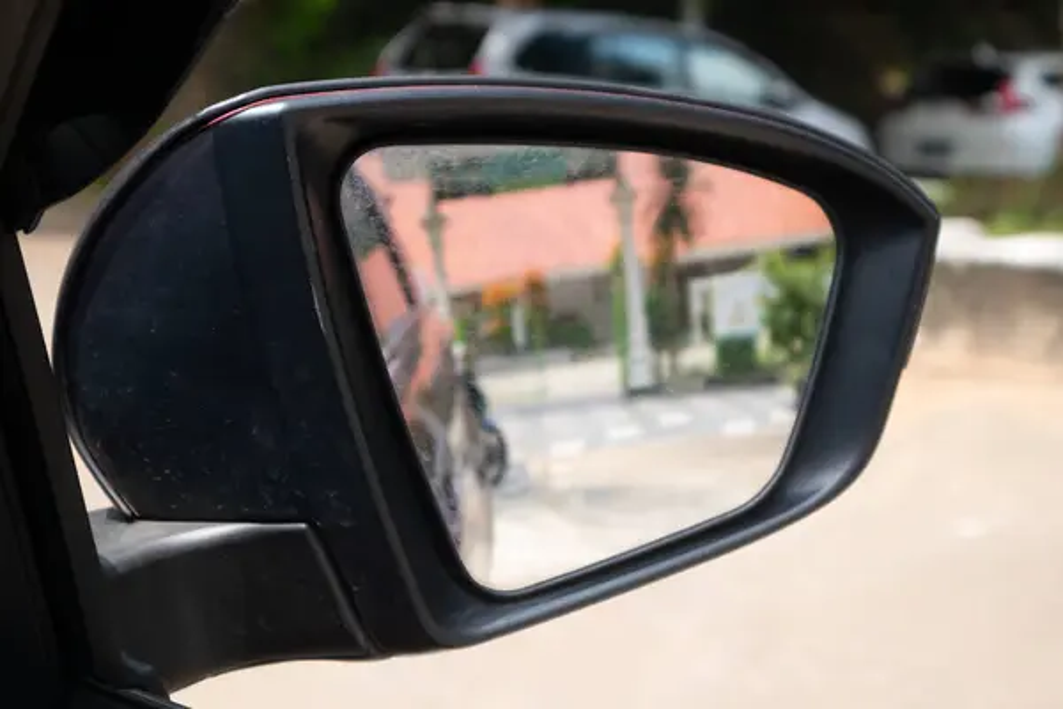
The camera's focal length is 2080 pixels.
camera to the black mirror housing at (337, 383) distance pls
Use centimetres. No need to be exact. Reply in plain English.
Seen from the camera, the black mirror housing at (337, 383) lies at a depth of 49 cm.
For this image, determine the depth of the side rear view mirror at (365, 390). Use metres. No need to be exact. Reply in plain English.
Seen from the camera, the side rear view mirror at (365, 390) lies at a depth of 0.50 m.
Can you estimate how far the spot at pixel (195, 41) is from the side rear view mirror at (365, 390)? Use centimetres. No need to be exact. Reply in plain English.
The estimated distance from the spot at pixel (195, 41) to the side rear view mirror at (365, 390) is 10 cm.
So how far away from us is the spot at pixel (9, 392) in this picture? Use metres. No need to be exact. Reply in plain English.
The depth of the spot at pixel (9, 392) is 0.47 m.
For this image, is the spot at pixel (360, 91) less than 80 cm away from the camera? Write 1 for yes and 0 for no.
1
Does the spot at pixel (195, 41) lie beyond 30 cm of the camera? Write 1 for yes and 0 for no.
1
